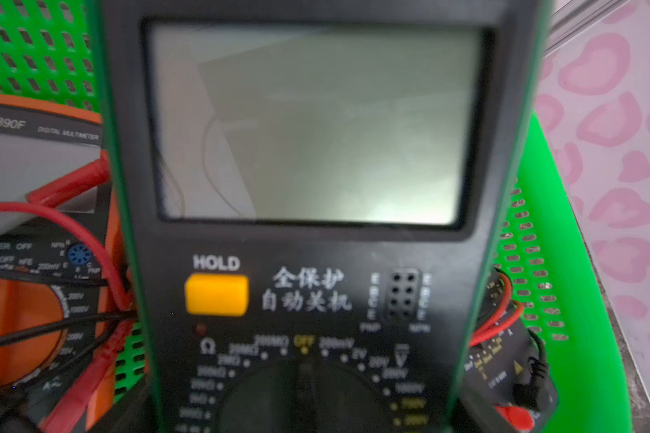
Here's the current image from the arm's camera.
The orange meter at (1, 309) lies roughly 4.6 in from the fingertips.
